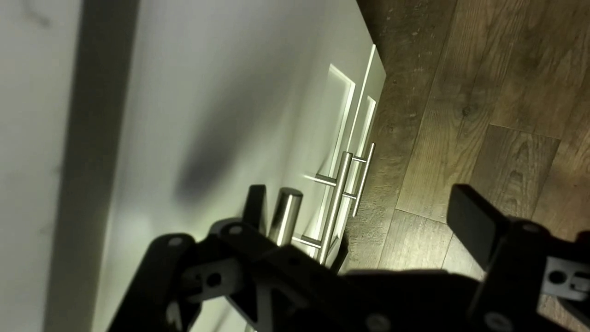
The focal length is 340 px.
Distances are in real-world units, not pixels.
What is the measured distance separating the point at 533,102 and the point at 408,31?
1.138 ft

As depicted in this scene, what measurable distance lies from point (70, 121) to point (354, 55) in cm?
37.5

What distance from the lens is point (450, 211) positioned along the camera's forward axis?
0.529 ft

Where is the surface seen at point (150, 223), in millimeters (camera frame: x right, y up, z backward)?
(-52, -20, -119)

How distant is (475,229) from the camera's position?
0.453ft

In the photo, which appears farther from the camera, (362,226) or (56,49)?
(362,226)

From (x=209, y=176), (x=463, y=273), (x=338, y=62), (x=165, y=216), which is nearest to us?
(x=165, y=216)

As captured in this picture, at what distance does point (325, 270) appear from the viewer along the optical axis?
0.292 feet

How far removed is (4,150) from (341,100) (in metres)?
0.39

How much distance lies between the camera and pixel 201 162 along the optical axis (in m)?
0.14

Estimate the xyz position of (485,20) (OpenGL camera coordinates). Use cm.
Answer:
(45.7, 35.7, -82.3)

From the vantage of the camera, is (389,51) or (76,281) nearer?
(76,281)

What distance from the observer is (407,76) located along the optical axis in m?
0.89

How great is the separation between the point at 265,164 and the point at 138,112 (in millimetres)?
122

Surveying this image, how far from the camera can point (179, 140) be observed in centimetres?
12.2

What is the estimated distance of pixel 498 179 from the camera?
0.84 meters

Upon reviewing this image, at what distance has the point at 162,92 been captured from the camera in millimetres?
107

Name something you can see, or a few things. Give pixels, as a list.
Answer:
- silver metal bar handle (286,214)
